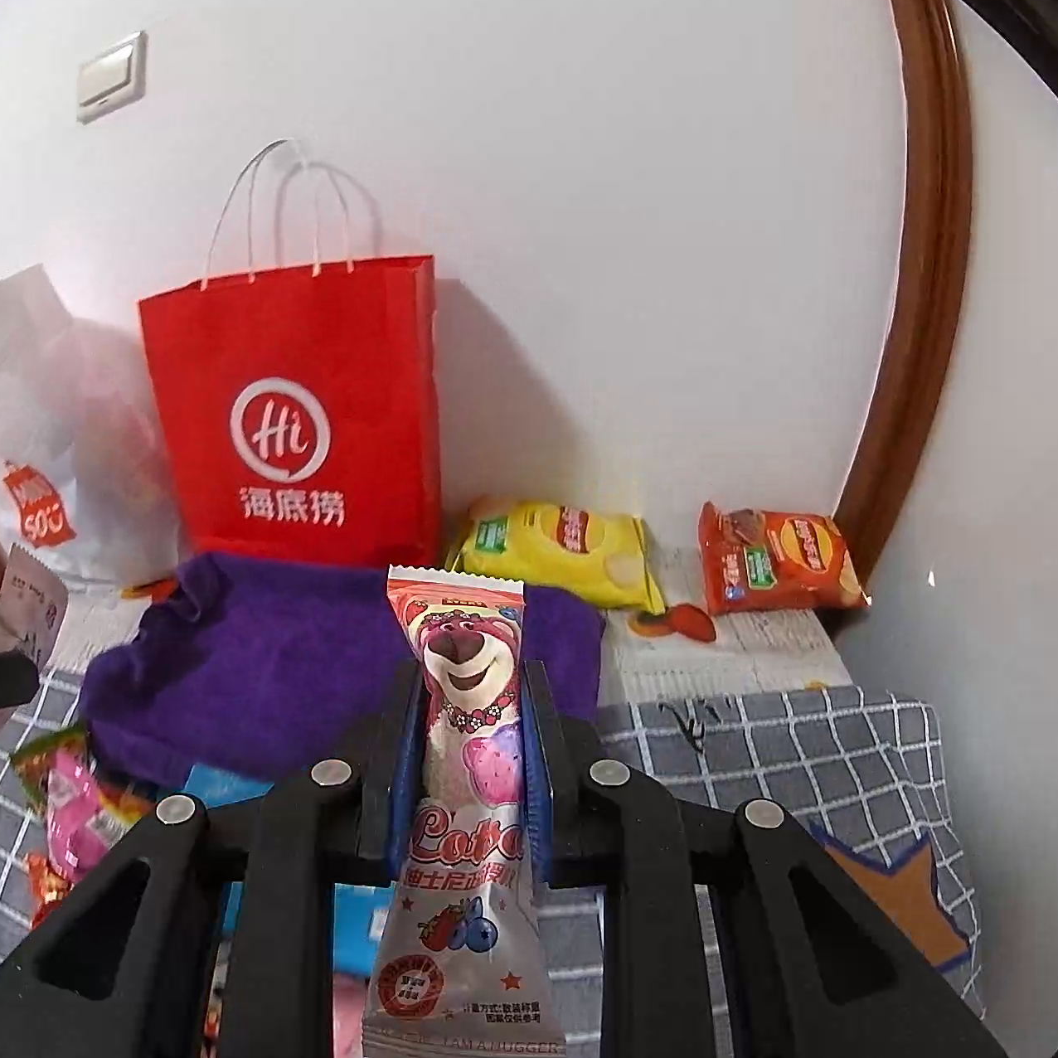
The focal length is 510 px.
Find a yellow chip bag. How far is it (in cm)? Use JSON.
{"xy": [559, 552], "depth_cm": 43.2}
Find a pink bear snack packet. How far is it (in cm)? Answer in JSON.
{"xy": [468, 687], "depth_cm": 10.5}
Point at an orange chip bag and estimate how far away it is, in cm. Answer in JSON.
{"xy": [775, 561], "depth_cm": 43.0}
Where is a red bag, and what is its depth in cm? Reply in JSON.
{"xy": [303, 419], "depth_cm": 35.1}
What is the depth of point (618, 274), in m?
0.372
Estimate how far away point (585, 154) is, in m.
0.311
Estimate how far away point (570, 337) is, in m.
0.409
